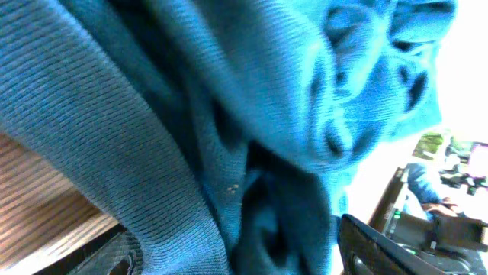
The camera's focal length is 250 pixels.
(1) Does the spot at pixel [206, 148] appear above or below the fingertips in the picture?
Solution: above
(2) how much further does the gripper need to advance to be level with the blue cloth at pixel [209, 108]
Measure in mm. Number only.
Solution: 7
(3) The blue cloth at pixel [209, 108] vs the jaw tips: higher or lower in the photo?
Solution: higher
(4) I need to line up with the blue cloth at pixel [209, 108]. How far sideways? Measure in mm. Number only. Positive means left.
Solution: +11
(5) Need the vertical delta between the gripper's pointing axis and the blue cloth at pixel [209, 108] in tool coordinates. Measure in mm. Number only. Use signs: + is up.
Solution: +45
